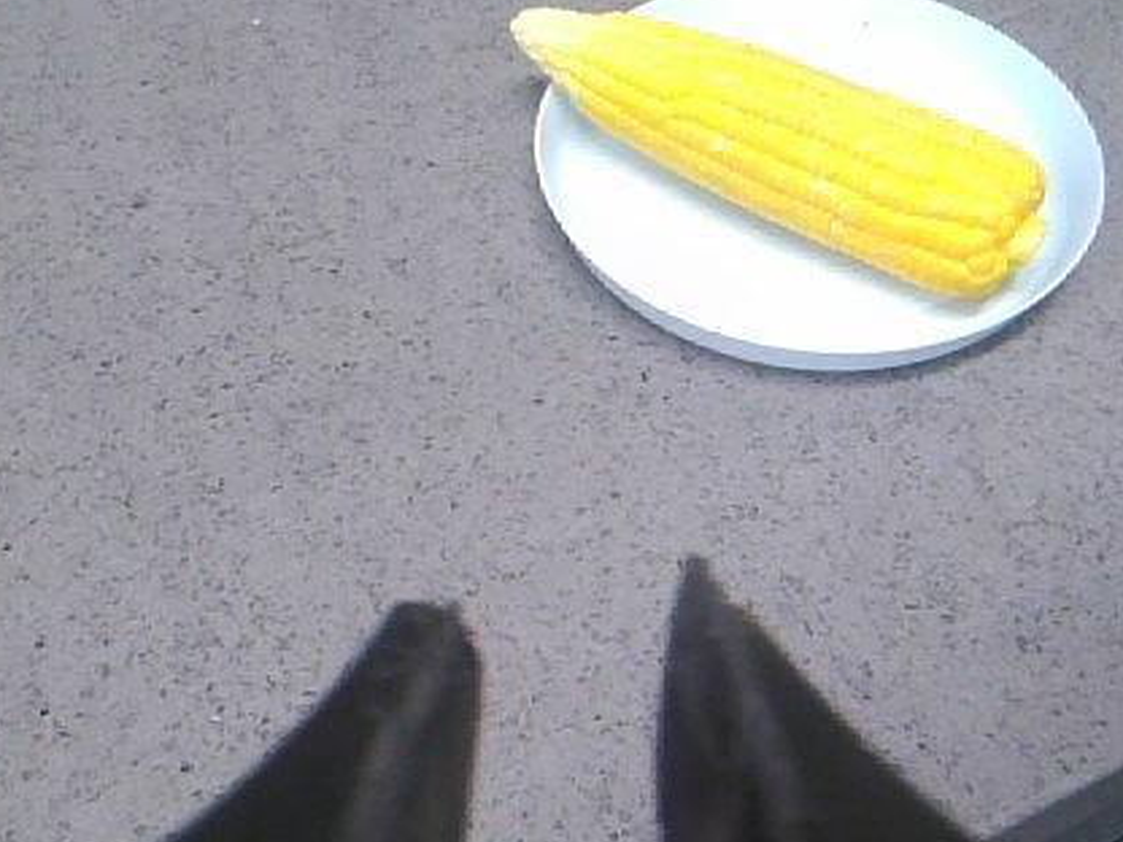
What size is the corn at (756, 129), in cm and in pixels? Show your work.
Actual size ≈ 18.1 cm
Edge pixels: (514, 33), (1038, 242)
Size in pixels = sqrt((1038 - 514)^2 + (242 - 33)^2) = 564 px
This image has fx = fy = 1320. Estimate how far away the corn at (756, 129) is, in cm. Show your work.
Depth = focal length * actual size / size in pixels = 1320 * 18.1 / 564 = 42.4 cm
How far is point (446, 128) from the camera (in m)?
0.466
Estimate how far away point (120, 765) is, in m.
0.320
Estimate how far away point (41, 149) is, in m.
0.458
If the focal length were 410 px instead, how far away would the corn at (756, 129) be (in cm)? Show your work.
Depth = focal length * actual size / size in pixels = 410 * 18.1 / 564 = 13.2 cm
